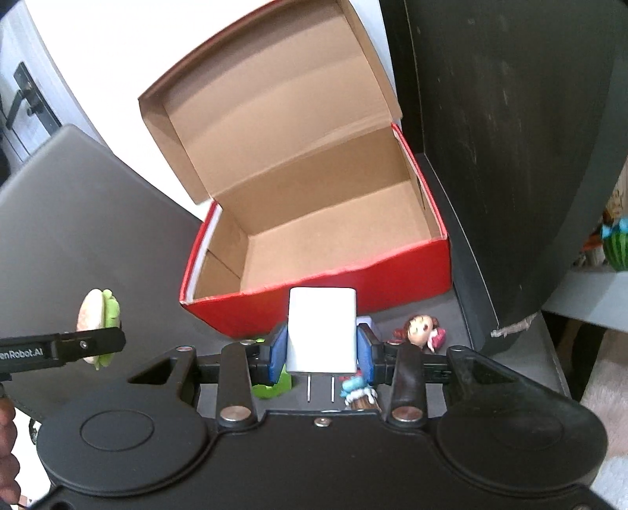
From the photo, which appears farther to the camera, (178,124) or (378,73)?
(178,124)

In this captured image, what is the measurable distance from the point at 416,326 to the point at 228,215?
338 millimetres

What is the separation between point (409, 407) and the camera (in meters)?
0.061

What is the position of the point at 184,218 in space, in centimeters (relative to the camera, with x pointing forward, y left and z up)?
(49.7, 26.4, 9.2)

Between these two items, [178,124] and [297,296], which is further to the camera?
[178,124]

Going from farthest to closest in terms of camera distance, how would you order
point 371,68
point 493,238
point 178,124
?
point 178,124
point 371,68
point 493,238

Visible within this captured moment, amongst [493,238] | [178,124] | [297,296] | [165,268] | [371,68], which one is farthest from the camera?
[165,268]

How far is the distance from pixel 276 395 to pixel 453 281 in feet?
0.784

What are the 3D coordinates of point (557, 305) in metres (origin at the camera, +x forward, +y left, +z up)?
(0.210, -0.207, -0.034)

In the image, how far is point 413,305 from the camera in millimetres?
323

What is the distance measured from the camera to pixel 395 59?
1.071 ft

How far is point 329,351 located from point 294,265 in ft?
1.008

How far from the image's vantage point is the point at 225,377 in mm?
74

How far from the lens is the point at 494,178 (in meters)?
0.231

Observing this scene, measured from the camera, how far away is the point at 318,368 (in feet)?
0.403

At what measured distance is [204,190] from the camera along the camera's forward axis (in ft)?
1.402

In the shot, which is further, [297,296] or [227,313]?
[227,313]

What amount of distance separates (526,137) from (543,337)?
197 millimetres

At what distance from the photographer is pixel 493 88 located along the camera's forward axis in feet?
0.572

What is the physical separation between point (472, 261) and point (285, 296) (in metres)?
0.218

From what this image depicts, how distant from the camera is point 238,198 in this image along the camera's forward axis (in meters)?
0.448

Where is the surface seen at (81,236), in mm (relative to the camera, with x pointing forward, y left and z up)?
(331, 371, 48)

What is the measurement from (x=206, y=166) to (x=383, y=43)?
0.317 meters
